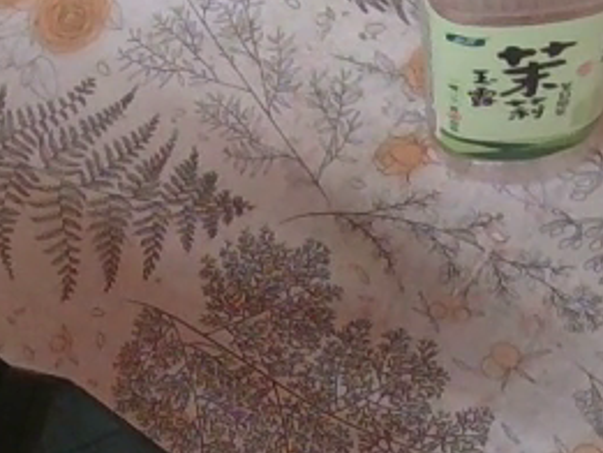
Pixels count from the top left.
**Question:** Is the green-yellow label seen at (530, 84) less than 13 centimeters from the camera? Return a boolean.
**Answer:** false

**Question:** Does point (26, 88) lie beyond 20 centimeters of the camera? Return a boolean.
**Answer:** true

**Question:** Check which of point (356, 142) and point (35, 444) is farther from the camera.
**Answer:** point (356, 142)

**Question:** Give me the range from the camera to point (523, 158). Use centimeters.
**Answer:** 33.9

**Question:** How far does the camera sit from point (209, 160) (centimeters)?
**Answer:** 39.5

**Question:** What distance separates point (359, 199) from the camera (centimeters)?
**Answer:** 37.8

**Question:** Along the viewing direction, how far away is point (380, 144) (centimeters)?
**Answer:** 38.5

